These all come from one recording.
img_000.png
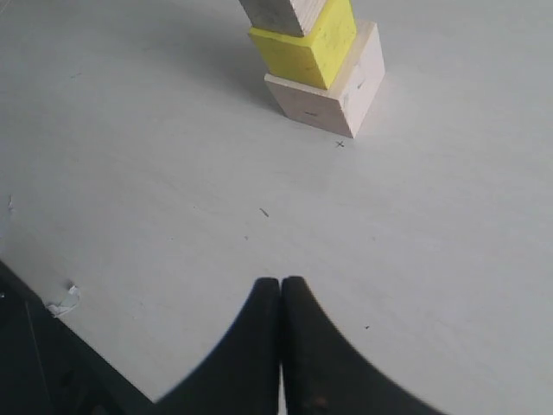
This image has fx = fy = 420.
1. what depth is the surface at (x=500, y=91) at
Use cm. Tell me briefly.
40.2 centimetres.
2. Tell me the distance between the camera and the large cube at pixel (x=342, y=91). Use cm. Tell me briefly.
37.1 centimetres, roughly.
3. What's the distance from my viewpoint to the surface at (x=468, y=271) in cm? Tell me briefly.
Depth: 36.3 centimetres.
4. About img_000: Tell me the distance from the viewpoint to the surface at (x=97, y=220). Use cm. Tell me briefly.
Roughly 52.9 centimetres.
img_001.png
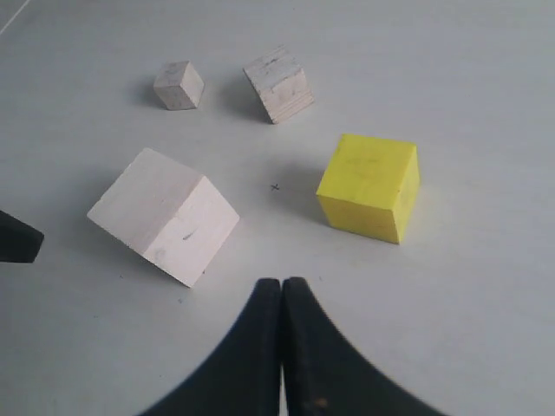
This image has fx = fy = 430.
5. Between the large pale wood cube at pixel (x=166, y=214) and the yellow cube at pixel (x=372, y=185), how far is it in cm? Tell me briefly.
I get 16.2 centimetres.
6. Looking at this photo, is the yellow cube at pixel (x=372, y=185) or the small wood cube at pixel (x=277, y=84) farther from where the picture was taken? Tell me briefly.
The small wood cube is further.
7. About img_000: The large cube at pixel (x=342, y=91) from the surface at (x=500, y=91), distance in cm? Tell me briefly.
~15.6 centimetres
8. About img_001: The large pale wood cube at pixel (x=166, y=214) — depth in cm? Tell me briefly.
I'd estimate 34.1 centimetres.
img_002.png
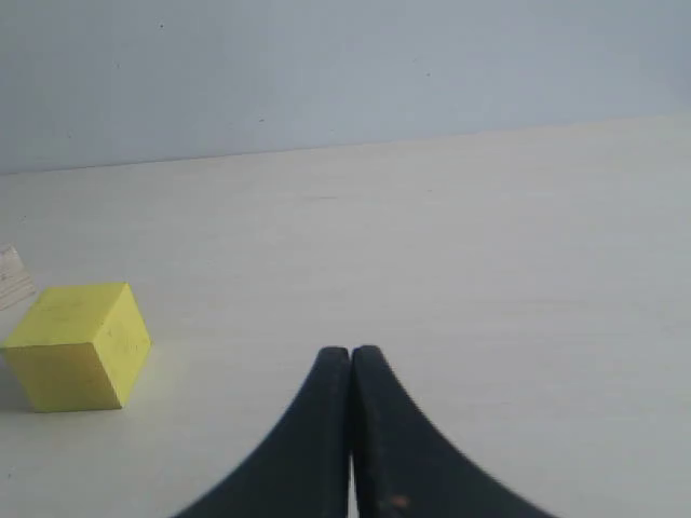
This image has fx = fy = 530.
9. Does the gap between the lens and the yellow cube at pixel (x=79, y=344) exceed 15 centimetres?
Yes.
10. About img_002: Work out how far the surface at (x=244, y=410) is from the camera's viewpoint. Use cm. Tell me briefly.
I'd estimate 33.9 centimetres.
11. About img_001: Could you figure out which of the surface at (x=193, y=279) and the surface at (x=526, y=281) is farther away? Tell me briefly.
the surface at (x=193, y=279)
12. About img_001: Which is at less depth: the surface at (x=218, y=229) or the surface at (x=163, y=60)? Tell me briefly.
The surface at (x=218, y=229) is nearer.
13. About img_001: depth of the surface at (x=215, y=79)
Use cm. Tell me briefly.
It's 53.3 centimetres away.
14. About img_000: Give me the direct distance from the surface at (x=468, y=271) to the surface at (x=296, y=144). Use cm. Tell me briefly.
approx 20.8 centimetres
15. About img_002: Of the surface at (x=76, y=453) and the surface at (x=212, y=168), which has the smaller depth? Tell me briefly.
It's the surface at (x=76, y=453).
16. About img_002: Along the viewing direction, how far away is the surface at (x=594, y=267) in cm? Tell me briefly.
It's 42.1 centimetres away.
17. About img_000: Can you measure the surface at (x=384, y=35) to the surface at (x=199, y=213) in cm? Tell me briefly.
It's about 28.1 centimetres.
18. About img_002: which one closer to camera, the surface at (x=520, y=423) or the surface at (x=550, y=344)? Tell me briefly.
The surface at (x=520, y=423) is closer.
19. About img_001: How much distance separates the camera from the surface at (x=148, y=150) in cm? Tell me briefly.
Roughly 38.6 centimetres from the viewpoint.
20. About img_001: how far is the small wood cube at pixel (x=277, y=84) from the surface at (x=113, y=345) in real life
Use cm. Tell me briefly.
That's roughly 28.9 centimetres.
